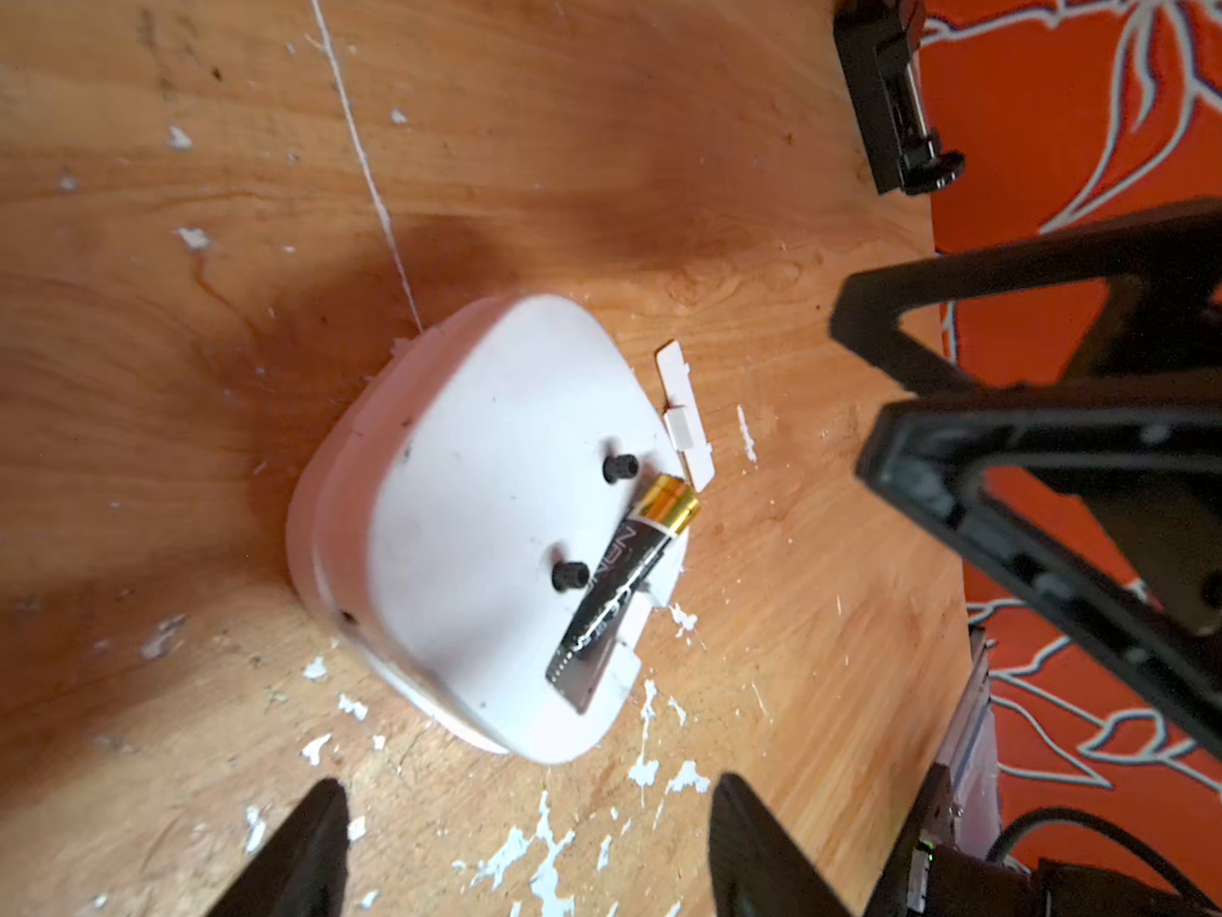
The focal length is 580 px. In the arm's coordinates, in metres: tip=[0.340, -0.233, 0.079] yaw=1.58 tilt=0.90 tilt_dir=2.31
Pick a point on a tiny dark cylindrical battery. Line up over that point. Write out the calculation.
Tiny dark cylindrical battery: at (665, 511)
Spot straight below the gripper: (360, 719)
Offset right in the image ≈ 0.059 m
Offset up in the image ≈ 0.046 m
Image right, in the arm's axes = (cos(yaw), sin(yaw)) = (cos(1.58), sin(1.58)) = (-0.009, 1.000)
Image up, in the arm's axes = (-sin(yaw), cos(yaw)) = (-1.000, -0.009)
Move = offset right × image right + offset up × image up = 0.059 × (-0.009, 1.000) + 0.046 × (-1.000, -0.009) = (-0.047, 0.059) m
Goal = tip + move = (0.340, -0.233) + (-0.047, 0.059) = (0.293, -0.174) m
Distance to move = √((-0.047)² + 0.059²) = 0.075 m
Lined up already (within 0.02 m)? 0.075 ≥ 0.02, so no
